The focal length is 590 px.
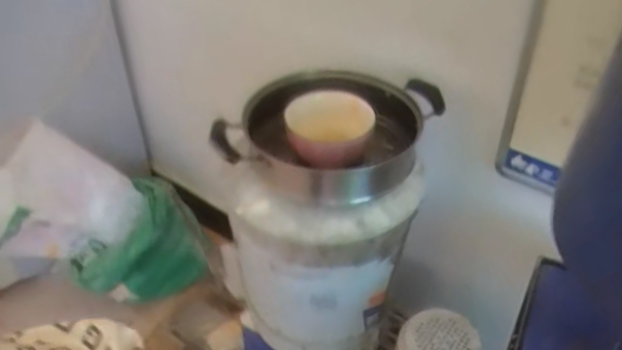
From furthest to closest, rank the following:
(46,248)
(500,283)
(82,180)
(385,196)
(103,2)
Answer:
1. (46,248)
2. (82,180)
3. (500,283)
4. (103,2)
5. (385,196)

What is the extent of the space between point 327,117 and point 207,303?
914 millimetres

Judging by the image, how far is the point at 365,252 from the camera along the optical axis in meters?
0.985

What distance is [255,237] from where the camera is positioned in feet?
3.341

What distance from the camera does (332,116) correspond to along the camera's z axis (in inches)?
41.16

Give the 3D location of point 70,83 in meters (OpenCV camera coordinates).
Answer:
(-0.544, -0.206, 1.359)

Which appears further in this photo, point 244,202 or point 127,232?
point 127,232

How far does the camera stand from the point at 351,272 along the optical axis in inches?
40.25

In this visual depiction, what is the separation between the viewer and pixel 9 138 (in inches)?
58.09

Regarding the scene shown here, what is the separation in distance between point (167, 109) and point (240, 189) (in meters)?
0.766

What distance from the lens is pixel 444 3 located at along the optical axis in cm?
140.3

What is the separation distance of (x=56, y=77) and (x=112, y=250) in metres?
0.676

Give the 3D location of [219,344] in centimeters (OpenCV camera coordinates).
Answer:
(-25.7, 47.9, 165.8)

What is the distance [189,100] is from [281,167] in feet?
2.526

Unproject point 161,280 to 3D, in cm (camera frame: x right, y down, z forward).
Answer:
(-46.5, 32.8, 183.3)

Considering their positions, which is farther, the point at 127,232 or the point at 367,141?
the point at 127,232

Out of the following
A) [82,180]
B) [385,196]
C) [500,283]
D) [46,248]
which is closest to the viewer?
[385,196]

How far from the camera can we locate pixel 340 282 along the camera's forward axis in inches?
40.74

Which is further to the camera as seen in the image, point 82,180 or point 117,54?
point 82,180

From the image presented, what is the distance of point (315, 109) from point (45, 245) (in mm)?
1173

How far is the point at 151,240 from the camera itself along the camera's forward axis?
1.833 m

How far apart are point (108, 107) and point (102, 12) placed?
0.401 meters

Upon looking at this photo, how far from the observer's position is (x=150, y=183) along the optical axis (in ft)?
6.013
